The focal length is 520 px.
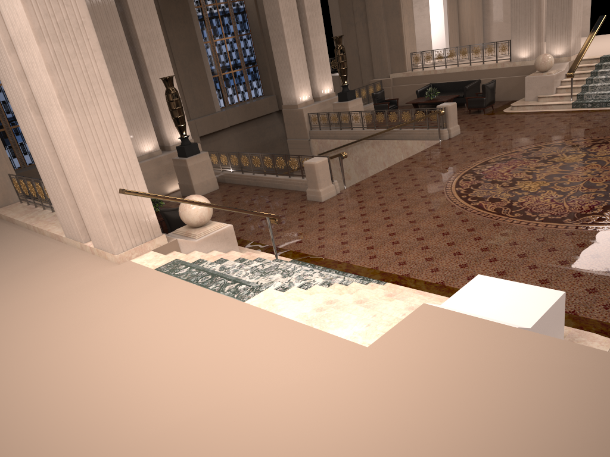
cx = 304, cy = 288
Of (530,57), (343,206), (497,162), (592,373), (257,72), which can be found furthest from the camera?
(257,72)

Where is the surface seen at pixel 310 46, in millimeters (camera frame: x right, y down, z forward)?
(179, -7663, 16562)

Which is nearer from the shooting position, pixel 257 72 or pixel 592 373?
pixel 592 373

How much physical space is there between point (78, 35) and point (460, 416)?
5.73m

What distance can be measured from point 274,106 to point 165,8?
6.13 meters

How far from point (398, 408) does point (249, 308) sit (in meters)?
2.07

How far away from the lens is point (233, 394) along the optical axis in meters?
3.84

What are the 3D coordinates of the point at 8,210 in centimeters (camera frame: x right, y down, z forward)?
(-590, -154, 1042)

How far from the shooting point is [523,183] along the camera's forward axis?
9.53 meters

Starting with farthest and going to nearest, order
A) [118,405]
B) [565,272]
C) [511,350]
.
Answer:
[565,272]
[118,405]
[511,350]

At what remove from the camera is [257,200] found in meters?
11.7

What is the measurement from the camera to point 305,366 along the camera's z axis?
157 inches

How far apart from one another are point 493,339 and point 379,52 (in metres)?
17.8

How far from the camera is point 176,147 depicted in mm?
12851

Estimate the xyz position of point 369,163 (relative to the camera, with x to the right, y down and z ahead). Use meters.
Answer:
(1.90, -3.72, 15.54)

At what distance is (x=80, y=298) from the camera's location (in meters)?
6.02

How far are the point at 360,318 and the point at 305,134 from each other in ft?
44.2

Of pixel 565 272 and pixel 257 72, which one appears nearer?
pixel 565 272

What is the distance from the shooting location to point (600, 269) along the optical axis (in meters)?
6.34

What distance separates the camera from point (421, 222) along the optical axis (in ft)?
28.7

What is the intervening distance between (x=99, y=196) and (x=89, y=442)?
12.1ft

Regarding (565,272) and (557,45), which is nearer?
(565,272)

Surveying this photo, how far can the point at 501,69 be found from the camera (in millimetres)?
16256
